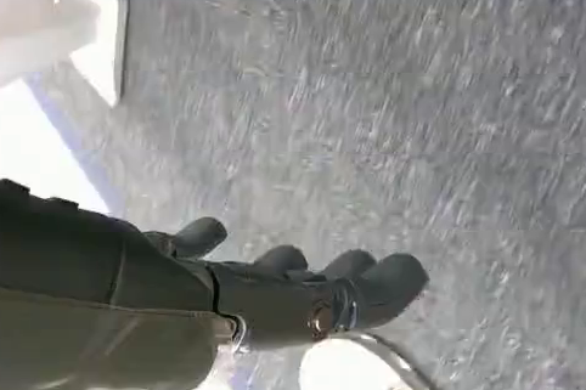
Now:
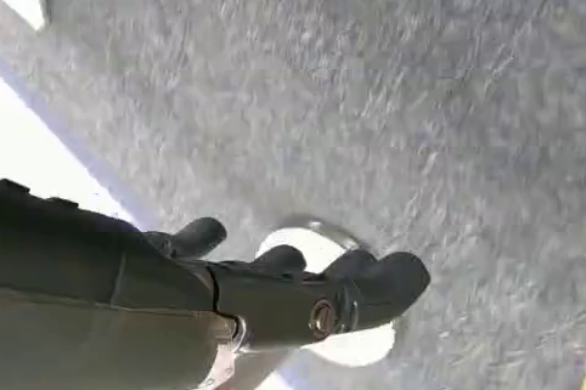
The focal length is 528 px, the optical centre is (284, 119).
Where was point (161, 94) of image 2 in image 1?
[219, 181]
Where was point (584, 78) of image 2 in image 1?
out of view
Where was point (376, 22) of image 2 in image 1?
[448, 126]
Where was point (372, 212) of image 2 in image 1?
[433, 332]
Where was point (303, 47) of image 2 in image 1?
[369, 146]
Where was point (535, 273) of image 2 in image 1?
out of view
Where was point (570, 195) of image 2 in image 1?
out of view
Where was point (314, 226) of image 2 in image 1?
[366, 340]
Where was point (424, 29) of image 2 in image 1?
[501, 138]
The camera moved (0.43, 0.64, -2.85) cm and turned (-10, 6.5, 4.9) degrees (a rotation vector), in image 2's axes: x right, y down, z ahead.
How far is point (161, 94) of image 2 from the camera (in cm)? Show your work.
In image 1: (219, 181)
Lens distortion: small
Without the rotation = (219, 181) rotated by (10, -6.5, -4.9) degrees = (159, 97)
Shift in y = 97 - 94 = 3 px, too small to triangulate
Depth ≈ 110.8 cm
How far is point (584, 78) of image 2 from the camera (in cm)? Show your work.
In image 1: out of view, so can't triangulate
Depth ≈ 57.4 cm
